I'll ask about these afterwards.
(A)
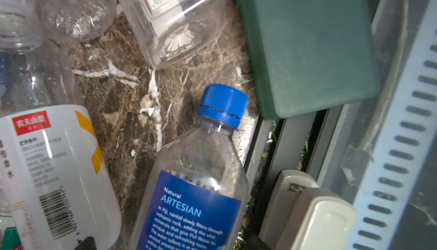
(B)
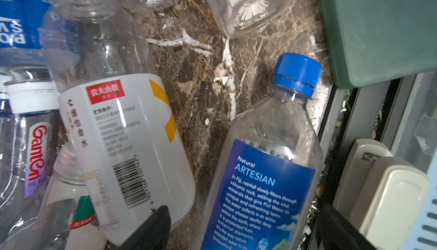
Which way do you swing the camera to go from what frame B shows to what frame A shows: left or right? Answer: Right
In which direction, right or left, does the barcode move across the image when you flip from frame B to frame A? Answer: Left
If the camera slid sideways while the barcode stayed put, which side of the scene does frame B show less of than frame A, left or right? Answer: Right
